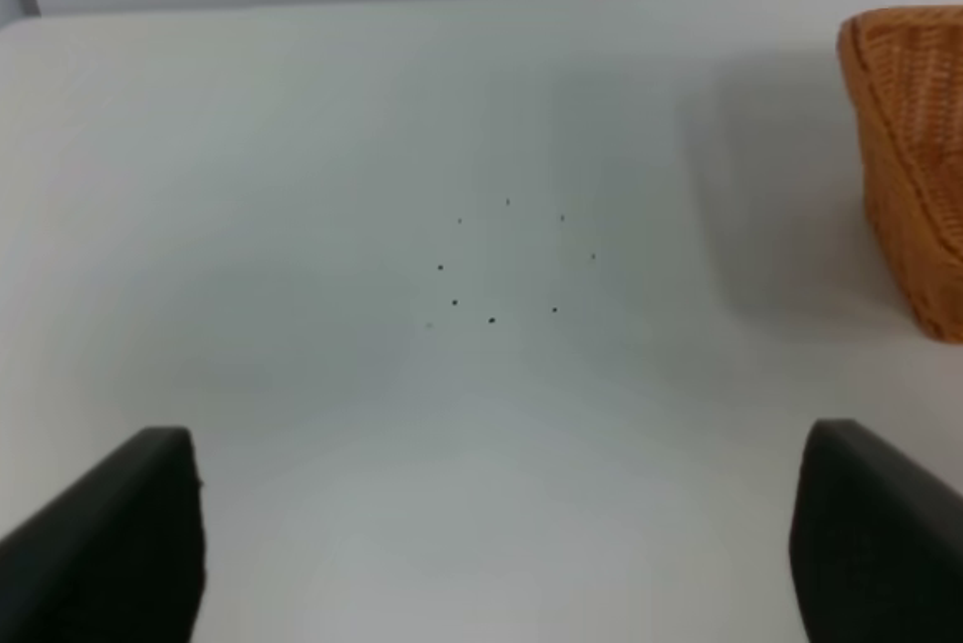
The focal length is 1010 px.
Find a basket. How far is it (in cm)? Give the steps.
Position in the image: (928, 128)
Edges: (915, 7), (915, 318)
Span in pixels = 318 - 7 = 311 px
Physical span: about 16.4 cm
Distance = focal length * physical span / span in pixels = 1010 * 16.4 / 311 = 53.3 cm
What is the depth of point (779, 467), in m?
0.457
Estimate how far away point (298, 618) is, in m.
0.424
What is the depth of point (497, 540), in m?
0.441
